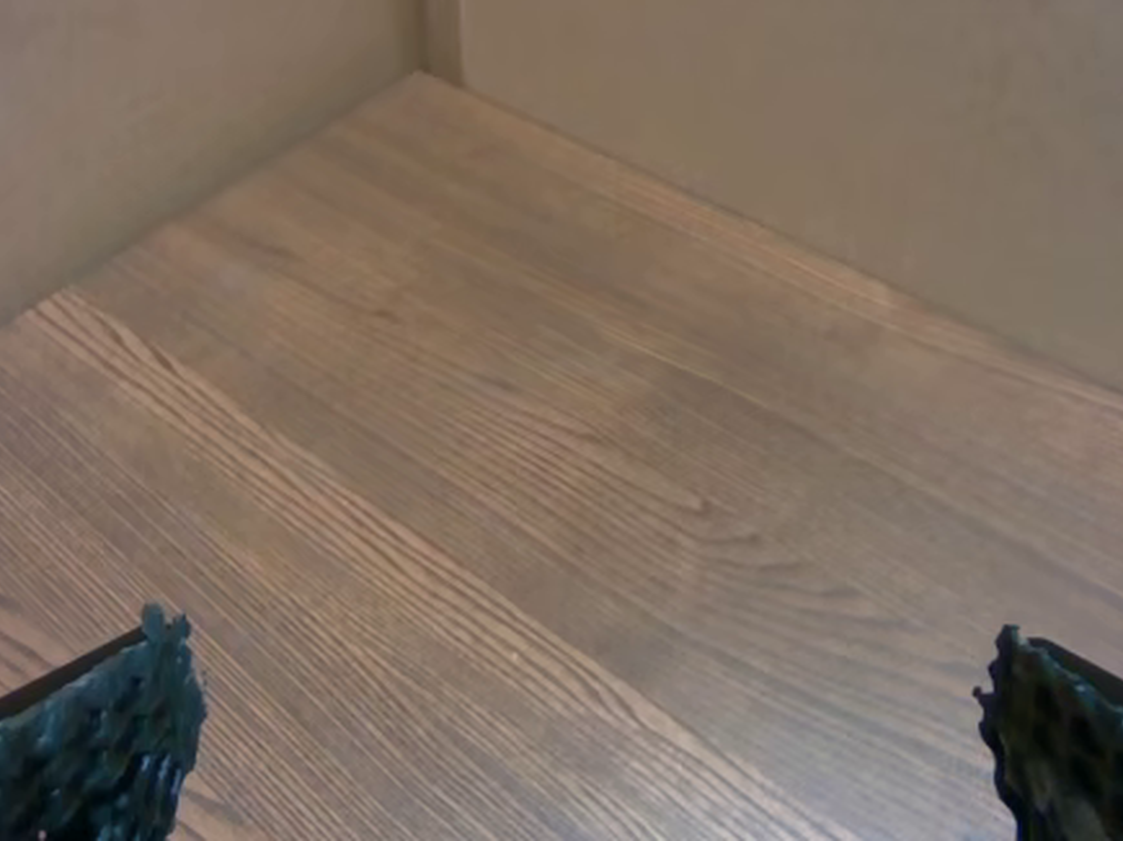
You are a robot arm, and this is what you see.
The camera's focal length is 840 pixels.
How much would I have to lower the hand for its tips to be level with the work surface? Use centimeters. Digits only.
35
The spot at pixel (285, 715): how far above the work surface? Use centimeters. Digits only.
0
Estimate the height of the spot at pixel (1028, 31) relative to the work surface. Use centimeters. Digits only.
21
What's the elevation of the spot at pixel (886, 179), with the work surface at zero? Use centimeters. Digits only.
8
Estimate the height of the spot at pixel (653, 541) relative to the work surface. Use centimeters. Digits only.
0
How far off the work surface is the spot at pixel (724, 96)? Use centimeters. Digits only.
9
